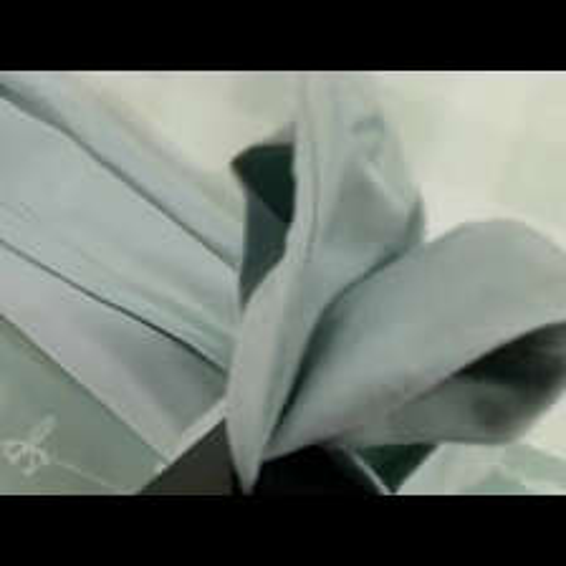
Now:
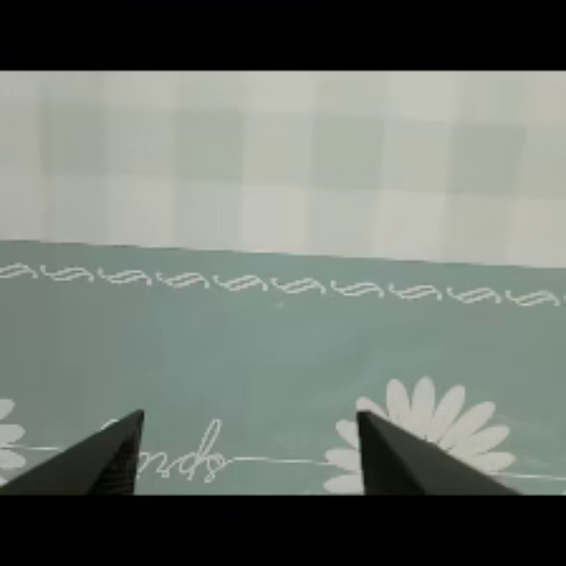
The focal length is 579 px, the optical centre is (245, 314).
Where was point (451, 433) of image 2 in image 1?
out of view
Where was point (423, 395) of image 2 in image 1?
out of view
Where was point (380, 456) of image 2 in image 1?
on the gripper
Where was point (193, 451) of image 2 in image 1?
out of view
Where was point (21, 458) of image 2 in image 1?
out of view
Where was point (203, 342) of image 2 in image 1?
out of view
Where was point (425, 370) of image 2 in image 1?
out of view
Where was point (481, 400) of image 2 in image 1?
out of view
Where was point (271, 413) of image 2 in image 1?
out of view
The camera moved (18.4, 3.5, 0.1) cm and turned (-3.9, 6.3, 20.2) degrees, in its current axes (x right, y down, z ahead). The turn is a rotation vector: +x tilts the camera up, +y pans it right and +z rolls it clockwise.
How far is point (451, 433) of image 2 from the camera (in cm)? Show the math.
Same point in image 1: out of view, so can't triangulate
Depth ≈ 37.7 cm
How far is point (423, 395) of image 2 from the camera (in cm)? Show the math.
Same point in image 1: out of view, so can't triangulate
Depth ≈ 37.2 cm
